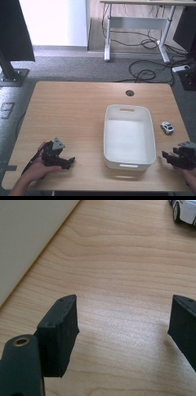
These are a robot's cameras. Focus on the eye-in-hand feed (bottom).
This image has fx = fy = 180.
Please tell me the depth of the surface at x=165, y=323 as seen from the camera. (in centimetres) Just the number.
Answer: 11.6
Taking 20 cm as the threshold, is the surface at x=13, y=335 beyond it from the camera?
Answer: nope
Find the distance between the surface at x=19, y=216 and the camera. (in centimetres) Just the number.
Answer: 12.8
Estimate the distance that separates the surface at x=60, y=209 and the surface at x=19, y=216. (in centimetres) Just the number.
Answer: 4.7
